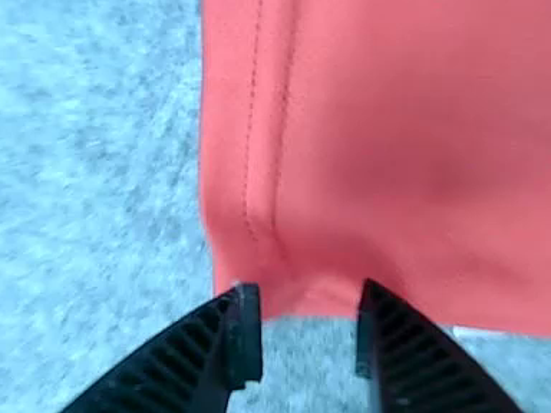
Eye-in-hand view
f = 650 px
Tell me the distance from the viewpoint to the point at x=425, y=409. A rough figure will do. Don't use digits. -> Nine centimetres
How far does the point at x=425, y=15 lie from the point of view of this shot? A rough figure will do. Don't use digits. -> Thirteen centimetres
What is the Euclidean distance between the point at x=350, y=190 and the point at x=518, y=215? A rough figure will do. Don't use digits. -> Four centimetres
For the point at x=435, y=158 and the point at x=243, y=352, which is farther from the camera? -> The point at x=435, y=158
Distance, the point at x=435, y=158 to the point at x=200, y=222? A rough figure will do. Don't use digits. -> Six centimetres
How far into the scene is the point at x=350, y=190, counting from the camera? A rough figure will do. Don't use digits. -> Fifteen centimetres
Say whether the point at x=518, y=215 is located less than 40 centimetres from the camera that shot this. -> Yep
